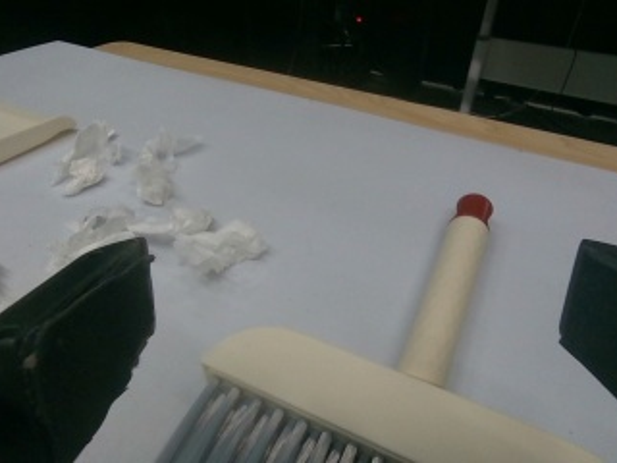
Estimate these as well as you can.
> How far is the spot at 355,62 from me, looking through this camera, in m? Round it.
2.01 m
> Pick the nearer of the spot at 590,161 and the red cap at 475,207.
The red cap at 475,207
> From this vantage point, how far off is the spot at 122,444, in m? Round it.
0.16 m
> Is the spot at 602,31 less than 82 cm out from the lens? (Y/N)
N
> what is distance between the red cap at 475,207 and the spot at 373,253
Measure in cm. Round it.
7 cm
